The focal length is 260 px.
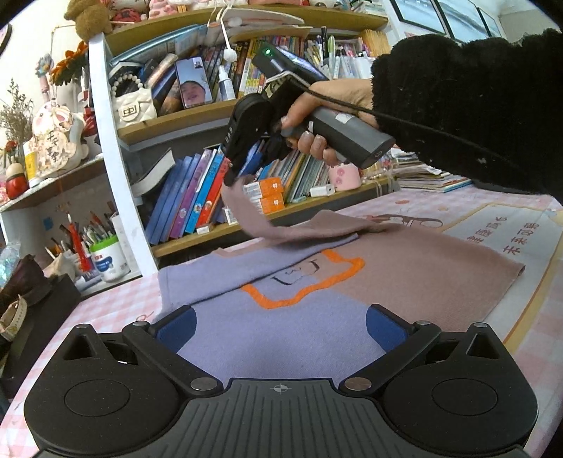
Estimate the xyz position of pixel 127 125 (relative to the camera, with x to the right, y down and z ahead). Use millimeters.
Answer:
(-337, -258, 461)

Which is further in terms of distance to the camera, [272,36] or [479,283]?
[272,36]

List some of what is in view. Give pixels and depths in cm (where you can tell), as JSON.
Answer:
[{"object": "pink sleeve", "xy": [267, 226]}, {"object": "lilac sleeve", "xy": [246, 271], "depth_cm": 37.0}, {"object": "fuzzy black sleeve", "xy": [475, 113]}, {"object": "sweater", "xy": [282, 317], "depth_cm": 24.3}]

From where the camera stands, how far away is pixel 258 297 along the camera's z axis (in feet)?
0.960

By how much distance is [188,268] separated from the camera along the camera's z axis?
1.409ft

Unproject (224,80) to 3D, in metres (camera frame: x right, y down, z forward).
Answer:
(-0.141, -0.397, 0.544)

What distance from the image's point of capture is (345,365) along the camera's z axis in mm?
164

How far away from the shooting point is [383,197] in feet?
2.190

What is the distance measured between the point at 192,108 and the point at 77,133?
0.906 ft

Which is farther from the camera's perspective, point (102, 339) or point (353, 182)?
point (353, 182)

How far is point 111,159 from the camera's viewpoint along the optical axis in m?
0.444

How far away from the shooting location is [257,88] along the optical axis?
0.608m

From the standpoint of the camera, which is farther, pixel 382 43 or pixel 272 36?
pixel 382 43

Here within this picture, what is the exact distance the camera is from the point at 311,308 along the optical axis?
0.801 feet

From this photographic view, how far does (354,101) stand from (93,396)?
0.253m

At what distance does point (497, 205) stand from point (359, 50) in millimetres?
656

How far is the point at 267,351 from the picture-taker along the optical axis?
0.198 m

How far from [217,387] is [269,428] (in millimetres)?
19
